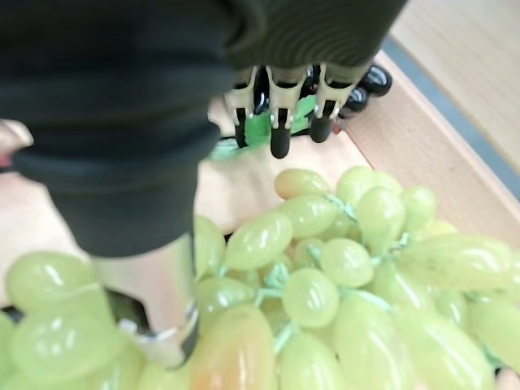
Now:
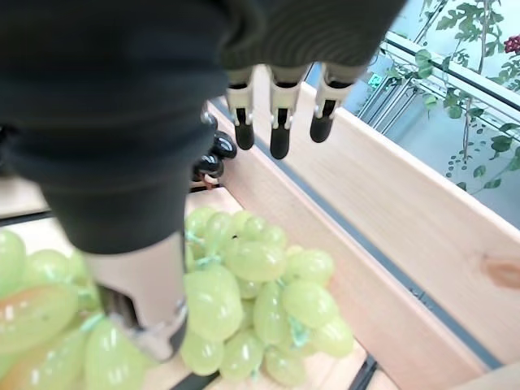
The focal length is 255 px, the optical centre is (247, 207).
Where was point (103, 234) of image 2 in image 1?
on the gripper
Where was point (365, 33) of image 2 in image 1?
on the gripper
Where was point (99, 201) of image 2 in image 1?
on the gripper
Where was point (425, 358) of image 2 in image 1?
out of view
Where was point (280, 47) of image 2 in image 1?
on the gripper
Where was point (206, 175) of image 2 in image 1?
[338, 115]
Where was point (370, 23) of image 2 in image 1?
on the gripper
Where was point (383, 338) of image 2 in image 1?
out of view
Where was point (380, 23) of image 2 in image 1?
on the gripper
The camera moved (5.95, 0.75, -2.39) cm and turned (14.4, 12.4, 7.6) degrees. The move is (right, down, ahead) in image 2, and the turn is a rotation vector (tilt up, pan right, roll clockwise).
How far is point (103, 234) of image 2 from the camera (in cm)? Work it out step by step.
Same point in image 1: it moves with the camera, so can't triangulate
Estimated depth ≈ 5.3 cm
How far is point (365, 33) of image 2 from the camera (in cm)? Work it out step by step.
Same point in image 1: it moves with the camera, so can't triangulate
Estimated depth ≈ 6.6 cm
